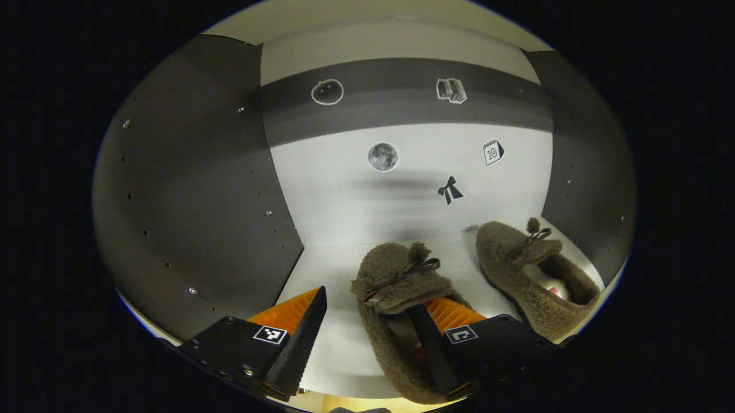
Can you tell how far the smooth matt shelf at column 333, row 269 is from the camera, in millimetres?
251 millimetres

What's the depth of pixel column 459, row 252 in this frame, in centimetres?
24.4 centimetres

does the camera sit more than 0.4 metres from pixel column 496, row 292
no

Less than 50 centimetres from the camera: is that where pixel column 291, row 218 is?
yes

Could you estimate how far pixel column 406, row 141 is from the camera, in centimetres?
21.5 centimetres

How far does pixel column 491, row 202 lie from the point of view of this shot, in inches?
9.8 inches

